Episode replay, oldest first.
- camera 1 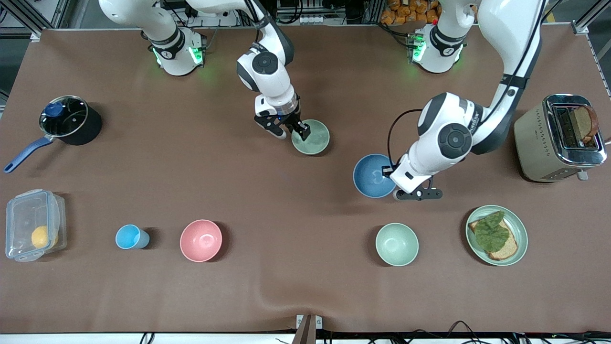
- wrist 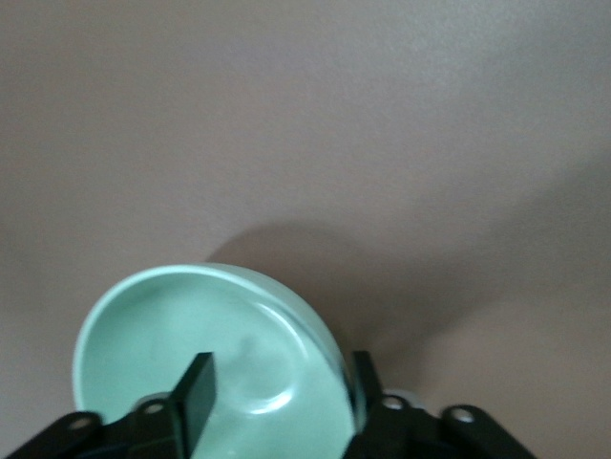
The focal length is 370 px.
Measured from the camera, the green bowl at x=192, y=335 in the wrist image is 19.0 centimeters away.
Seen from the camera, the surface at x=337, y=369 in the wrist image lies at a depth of 14.5 centimeters.
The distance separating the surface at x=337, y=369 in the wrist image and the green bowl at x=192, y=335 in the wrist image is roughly 8.4 centimeters.
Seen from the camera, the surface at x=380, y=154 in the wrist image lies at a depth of 18.6 centimeters.
